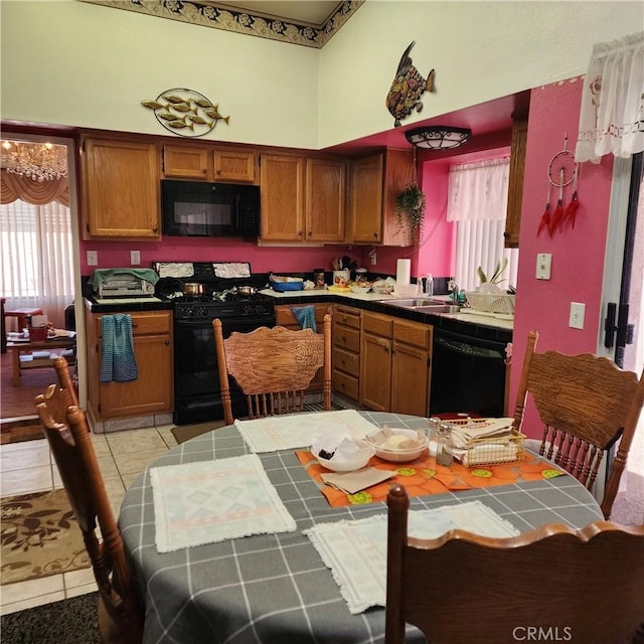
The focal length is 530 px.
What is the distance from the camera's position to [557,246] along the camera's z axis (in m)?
2.51

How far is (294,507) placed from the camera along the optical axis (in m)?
1.21

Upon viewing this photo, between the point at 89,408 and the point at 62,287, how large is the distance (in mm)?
3569

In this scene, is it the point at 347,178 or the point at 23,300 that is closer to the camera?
the point at 347,178

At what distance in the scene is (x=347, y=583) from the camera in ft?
3.10

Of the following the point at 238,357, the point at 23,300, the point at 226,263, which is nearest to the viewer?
the point at 238,357

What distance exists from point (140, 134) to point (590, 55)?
10.4 ft

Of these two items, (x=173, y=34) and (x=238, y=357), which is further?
(x=173, y=34)

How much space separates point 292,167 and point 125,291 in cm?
181

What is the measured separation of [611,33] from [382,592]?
2.34 m

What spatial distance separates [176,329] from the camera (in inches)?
156

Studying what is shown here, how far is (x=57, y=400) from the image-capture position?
1.27 metres

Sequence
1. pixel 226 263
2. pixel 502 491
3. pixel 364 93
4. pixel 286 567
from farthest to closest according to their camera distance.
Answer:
1. pixel 226 263
2. pixel 364 93
3. pixel 502 491
4. pixel 286 567

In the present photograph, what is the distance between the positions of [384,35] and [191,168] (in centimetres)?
180

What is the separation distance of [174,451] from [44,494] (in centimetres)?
193

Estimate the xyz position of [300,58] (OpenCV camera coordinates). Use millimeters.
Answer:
(-187, -2272, 4559)

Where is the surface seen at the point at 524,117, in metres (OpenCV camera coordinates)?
(1.16, -1.17, 3.01)

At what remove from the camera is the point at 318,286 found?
508 cm

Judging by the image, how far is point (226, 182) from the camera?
4496 mm

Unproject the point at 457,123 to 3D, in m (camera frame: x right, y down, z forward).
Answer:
(0.88, -1.30, 3.44)

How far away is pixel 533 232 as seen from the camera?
8.69 feet

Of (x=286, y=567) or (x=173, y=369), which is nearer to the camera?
(x=286, y=567)

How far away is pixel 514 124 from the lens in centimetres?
301
